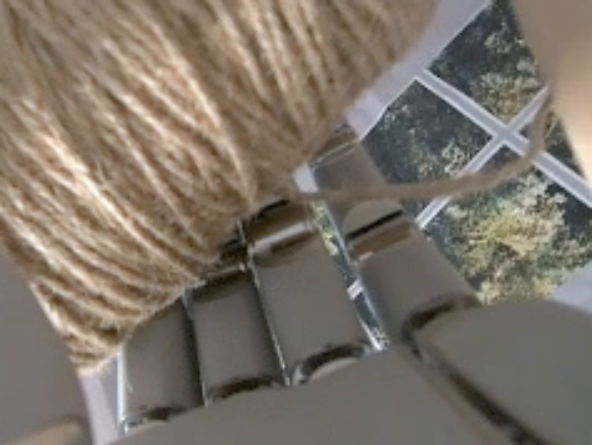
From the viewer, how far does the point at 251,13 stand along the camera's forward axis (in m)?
0.09

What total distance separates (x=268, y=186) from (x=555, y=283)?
44.4 cm

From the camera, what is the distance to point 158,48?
0.08 m

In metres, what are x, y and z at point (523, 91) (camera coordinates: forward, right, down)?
(0.565, 0.186, -0.104)

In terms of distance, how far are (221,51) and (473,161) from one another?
50.7 cm

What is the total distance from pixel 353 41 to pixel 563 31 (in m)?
0.08

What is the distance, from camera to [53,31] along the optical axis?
0.270 feet

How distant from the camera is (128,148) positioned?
0.282 ft

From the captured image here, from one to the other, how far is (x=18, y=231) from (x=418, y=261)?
73mm

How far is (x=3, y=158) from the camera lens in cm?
8.1

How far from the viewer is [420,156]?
598 mm

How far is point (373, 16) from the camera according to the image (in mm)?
97

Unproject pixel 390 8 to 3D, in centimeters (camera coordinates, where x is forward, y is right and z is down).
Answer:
(9.9, 1.4, -3.2)

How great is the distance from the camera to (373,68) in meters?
0.10

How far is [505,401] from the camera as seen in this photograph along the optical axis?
2.80 inches

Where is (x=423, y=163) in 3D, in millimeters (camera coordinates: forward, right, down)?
(594, 113, -51)

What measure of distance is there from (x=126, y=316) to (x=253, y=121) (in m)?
0.04
